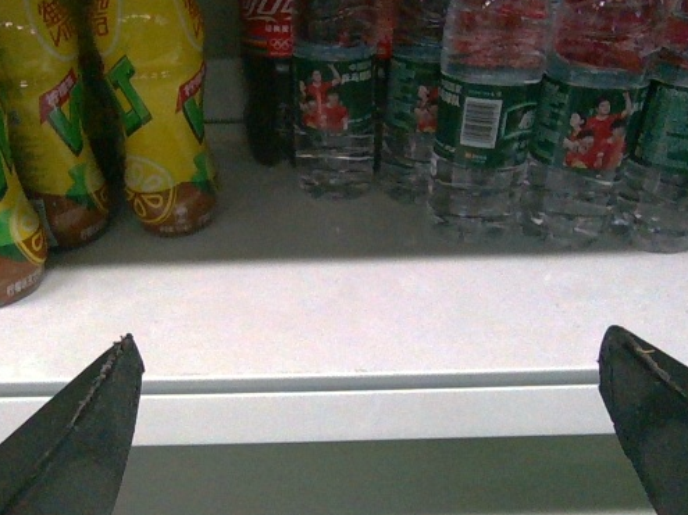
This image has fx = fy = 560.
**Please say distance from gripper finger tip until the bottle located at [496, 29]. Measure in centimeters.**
Approximately 29 centimeters

